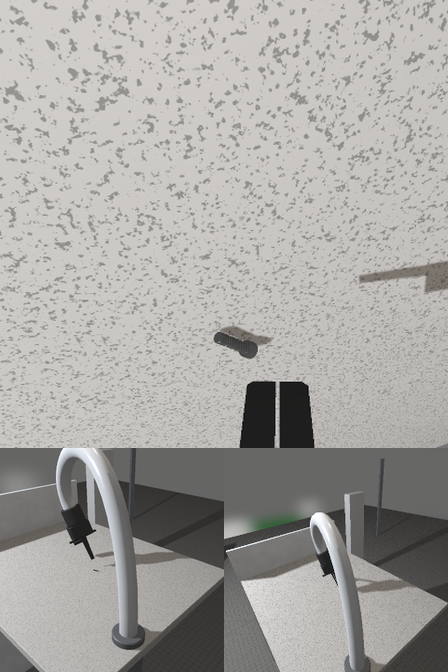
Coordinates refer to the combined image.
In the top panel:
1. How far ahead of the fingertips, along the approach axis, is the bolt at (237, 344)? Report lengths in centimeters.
3.6
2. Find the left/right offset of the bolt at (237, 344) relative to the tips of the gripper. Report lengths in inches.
0.5 to the left
